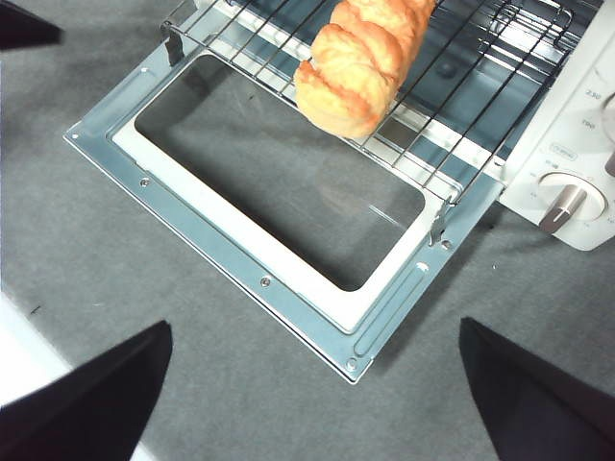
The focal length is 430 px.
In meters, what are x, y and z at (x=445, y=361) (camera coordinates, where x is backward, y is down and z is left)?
(-0.300, 0.092, -0.090)

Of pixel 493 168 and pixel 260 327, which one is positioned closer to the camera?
pixel 493 168

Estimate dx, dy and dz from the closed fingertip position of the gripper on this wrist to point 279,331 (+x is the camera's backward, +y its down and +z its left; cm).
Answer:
(-19.7, 4.6, 2.8)

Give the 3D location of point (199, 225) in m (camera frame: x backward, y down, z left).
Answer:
(-0.313, -0.003, 0.084)

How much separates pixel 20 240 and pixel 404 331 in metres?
0.323

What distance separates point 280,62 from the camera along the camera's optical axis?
0.348 meters

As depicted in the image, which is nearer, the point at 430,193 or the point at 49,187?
the point at 430,193

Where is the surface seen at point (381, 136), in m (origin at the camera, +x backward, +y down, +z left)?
(-0.316, -0.067, -0.048)

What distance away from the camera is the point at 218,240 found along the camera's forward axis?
307 millimetres

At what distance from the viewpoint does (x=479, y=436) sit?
28.1 cm

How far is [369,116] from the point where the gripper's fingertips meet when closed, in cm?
16.1

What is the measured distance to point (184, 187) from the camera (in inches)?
12.85

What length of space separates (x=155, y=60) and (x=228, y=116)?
7.3cm

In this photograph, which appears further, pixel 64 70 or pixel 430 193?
pixel 64 70

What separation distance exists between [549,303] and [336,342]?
15.4cm

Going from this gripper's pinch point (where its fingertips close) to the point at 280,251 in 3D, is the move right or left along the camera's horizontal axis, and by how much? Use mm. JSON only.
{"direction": "left", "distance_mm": 25}

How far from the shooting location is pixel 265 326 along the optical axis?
12.69 inches

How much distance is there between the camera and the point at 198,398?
30.8 cm

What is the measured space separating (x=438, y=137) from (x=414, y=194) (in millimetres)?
58

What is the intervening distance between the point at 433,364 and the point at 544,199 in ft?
0.428

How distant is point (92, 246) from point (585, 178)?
35.3cm

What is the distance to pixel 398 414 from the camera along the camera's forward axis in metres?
0.291

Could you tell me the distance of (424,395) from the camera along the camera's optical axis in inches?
11.57

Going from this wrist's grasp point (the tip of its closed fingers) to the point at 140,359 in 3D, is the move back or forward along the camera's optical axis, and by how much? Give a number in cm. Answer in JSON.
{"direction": "back", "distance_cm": 2.0}

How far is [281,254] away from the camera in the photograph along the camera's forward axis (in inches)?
11.84

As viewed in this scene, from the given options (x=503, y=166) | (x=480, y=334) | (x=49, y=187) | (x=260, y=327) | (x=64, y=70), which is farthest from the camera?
(x=64, y=70)

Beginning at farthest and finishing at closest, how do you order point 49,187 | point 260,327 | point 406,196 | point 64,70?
point 64,70 → point 49,187 → point 406,196 → point 260,327
